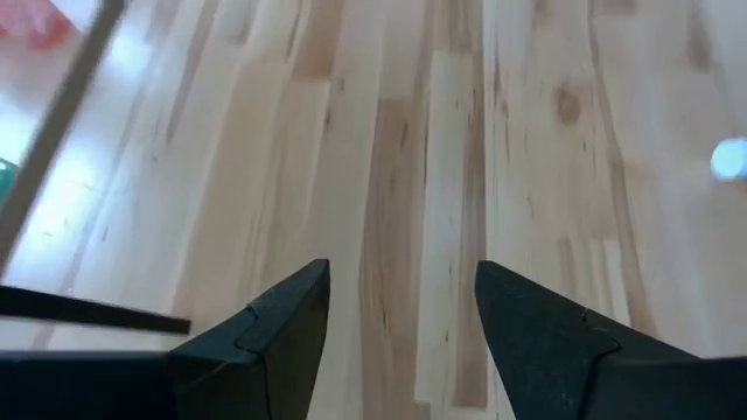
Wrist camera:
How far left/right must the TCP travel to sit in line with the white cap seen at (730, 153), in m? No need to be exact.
0.23 metres to the right
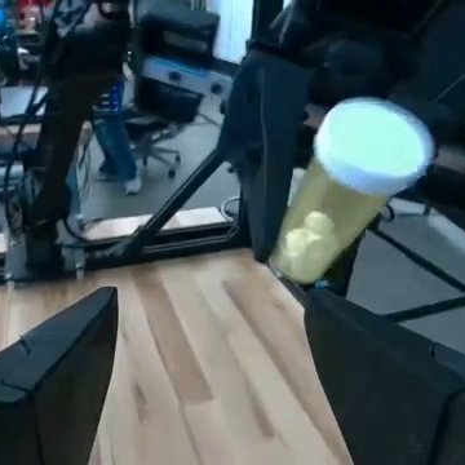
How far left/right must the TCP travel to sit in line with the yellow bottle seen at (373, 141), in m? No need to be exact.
0.04 metres to the right
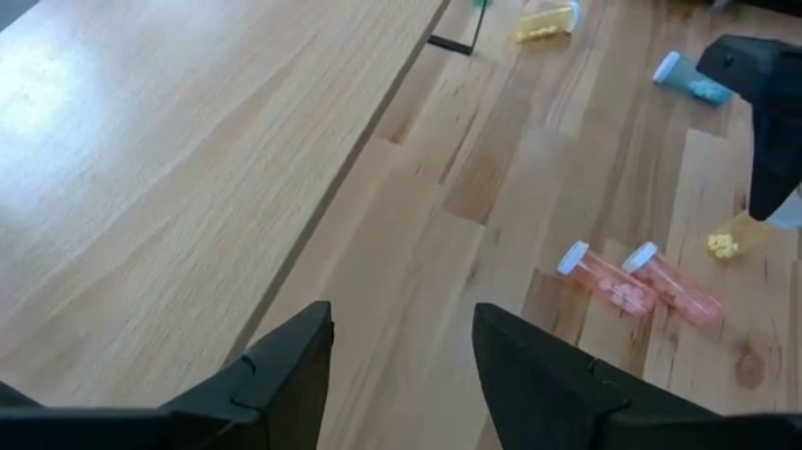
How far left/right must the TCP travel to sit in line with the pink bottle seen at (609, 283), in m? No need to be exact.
0.16 metres to the right
